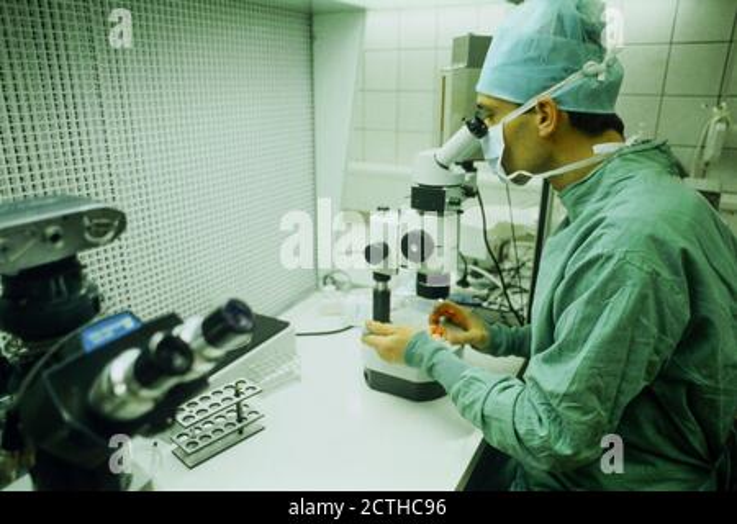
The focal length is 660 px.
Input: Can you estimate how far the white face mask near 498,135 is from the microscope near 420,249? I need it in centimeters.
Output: Just about 23.2 centimeters.
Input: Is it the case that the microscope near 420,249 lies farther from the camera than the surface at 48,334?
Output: Yes.
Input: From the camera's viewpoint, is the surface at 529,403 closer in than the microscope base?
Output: Yes.
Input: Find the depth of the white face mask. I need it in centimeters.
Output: 93.4 centimeters.
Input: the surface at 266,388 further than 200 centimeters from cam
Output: No.
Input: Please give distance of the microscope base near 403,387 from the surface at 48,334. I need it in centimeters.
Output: 51.8 centimeters or so.
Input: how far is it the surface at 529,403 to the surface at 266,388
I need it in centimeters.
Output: My estimate is 40.5 centimeters.
